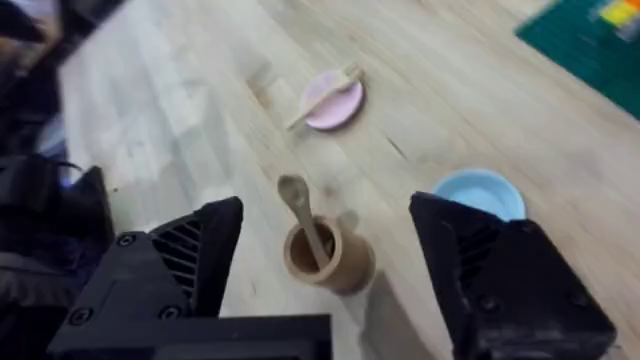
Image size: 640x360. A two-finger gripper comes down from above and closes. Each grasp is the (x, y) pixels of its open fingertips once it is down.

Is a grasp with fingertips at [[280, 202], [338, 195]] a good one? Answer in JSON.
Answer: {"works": true}

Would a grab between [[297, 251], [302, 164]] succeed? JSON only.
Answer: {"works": true}

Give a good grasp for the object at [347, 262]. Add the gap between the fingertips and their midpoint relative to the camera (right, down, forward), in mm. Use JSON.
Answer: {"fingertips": [[278, 226], [329, 211]], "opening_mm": 43, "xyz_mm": [-16, 32, 269]}

